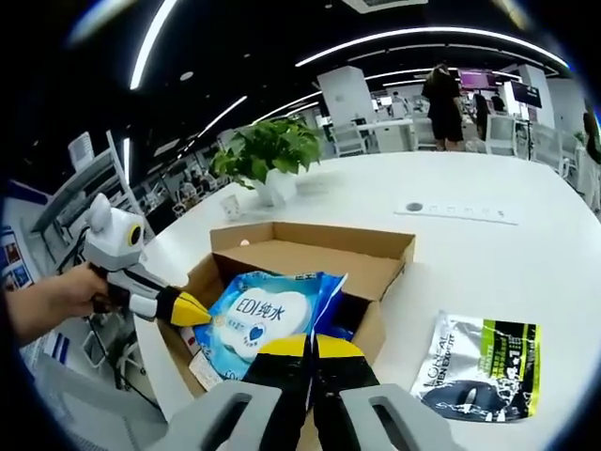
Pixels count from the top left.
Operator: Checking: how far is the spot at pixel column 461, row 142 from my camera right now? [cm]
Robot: Roughly 175.5 cm.
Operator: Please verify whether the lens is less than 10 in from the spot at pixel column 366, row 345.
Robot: Yep
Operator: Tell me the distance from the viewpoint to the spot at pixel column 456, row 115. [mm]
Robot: About 1558 mm from the camera.
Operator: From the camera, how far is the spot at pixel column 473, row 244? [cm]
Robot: 25.0 cm, roughly.
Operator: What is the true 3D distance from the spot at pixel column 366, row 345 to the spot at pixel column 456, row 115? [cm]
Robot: Somewhere around 279.3 cm.
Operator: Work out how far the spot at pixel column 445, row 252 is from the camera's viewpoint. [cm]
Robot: It's roughly 26.5 cm from the lens.
